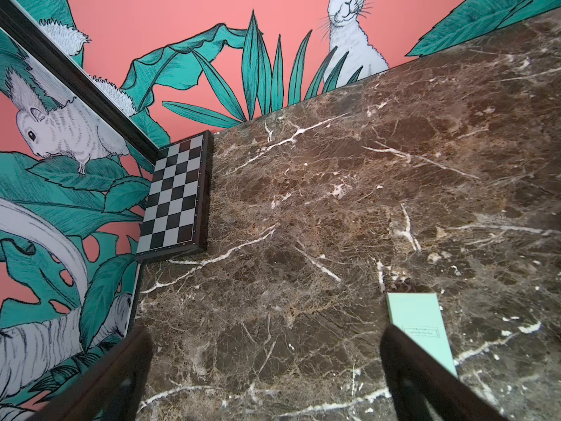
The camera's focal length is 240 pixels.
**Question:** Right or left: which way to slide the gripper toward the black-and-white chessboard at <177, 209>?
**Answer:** With the gripper as reference, the black-and-white chessboard at <177, 209> sits to the left.

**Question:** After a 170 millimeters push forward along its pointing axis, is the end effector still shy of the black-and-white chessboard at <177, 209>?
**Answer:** yes

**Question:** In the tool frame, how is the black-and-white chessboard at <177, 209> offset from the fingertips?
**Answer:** The TCP reaches the black-and-white chessboard at <177, 209> after a tool-frame translation of 176 millimeters left, 139 millimeters down and 364 millimeters forward.

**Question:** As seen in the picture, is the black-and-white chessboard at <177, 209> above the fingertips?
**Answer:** Yes.

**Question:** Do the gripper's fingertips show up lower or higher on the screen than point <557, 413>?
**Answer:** In the frame, the gripper's fingertips appear higher than point <557, 413>.

